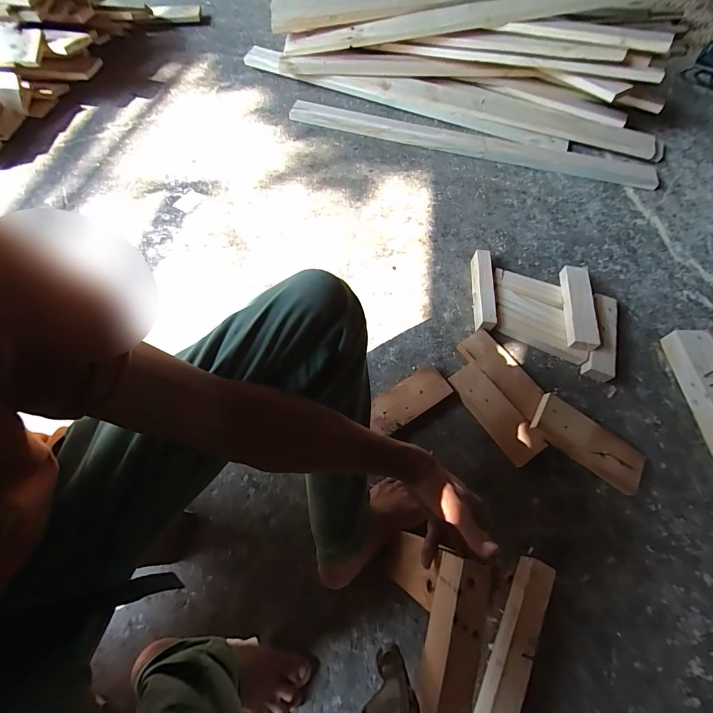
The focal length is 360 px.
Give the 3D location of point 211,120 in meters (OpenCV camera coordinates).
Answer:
(-0.496, -0.814, 1.178)

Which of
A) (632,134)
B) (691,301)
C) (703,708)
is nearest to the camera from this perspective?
(703,708)

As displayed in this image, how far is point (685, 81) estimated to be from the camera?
1.43 metres

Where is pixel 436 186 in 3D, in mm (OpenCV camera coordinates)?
(234, -505, 1029)

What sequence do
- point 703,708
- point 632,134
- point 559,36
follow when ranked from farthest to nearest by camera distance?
1. point 632,134
2. point 559,36
3. point 703,708

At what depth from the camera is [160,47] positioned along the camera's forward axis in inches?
54.30

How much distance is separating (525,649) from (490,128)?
1.33m

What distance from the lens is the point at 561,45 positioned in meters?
1.02

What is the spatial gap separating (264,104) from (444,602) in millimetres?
1408

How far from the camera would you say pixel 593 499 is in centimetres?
67.4

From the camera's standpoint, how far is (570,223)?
3.248 feet

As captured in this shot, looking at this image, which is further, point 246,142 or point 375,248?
point 246,142

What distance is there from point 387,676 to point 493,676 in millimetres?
254

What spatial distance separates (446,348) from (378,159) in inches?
26.86

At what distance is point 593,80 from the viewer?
102.4 cm

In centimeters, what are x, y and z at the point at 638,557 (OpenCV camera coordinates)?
(47.7, 33.4, 64.1)

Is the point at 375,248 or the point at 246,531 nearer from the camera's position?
the point at 246,531

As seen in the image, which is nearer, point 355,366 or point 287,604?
point 355,366

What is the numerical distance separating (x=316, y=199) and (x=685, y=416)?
0.99 meters

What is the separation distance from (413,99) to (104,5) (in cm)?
120.1

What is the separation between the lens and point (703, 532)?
2.187 ft

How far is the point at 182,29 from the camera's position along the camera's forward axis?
1398mm

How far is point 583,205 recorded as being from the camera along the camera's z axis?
3.379ft
